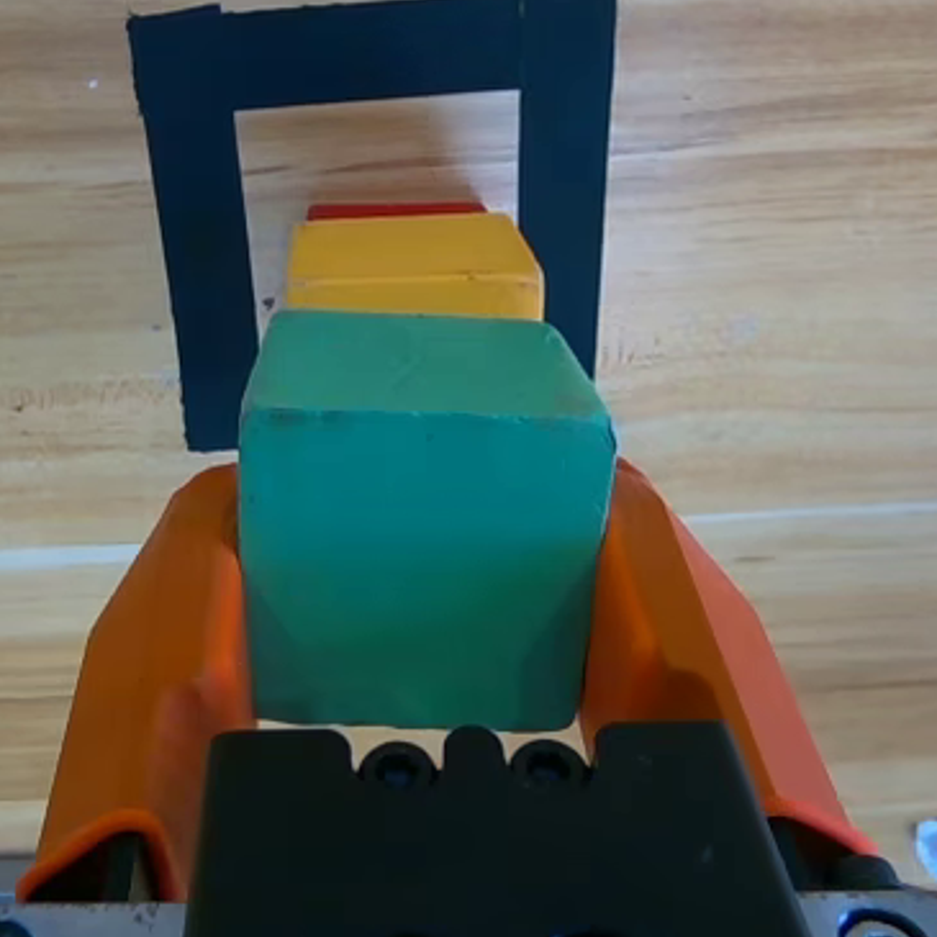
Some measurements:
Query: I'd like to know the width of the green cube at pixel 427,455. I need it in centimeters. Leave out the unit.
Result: 4.0
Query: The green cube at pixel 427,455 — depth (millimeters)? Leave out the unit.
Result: 110
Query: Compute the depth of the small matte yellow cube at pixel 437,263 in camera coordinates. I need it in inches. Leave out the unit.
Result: 6.4
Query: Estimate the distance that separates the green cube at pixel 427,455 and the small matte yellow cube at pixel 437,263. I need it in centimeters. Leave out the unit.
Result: 6.1
